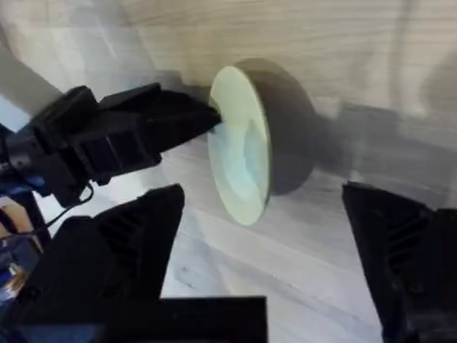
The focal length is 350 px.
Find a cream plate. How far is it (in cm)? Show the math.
Position in the image: (238, 138)
Edges: (239, 70), (239, 222)
Size in pixels = 222 − 70 = 152 px
Physical size ≈ 11.3 cm
Distance = focal length × physical size ÷ size in pixels = 350 × 11.3 ÷ 152 = 26.0 cm
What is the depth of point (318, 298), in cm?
30.9
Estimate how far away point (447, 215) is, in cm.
14.0
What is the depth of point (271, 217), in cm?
30.4
